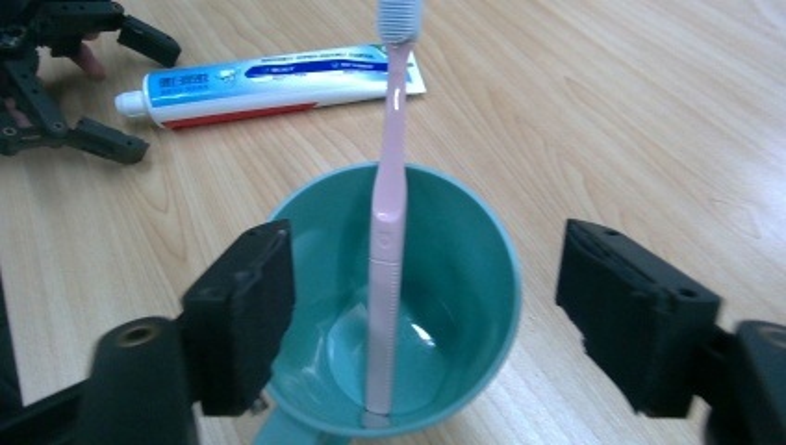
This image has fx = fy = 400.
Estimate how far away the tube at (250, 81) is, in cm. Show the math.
True span ≈ 3.7 cm
Edge pixels: (248, 60), (255, 116)
Span in pixels = √((255 - 248)² + (116 - 60)²) = 56 px
Distance from the camera = focal length × true span / span in pixels = 400 × 3.7 / 56 = 26.4 cm
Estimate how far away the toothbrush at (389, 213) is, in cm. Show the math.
True span ≈ 1.2 cm
Edge pixels: (372, 213), (405, 214)
Span in pixels = √((405 - 372)² + (214 - 213)²) = 33 px
Distance from the camera = focal length × true span / span in pixels = 400 × 1.2 / 33 = 14.5 cm
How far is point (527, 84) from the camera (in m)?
0.295
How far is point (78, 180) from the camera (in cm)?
27.5
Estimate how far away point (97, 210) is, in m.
0.262
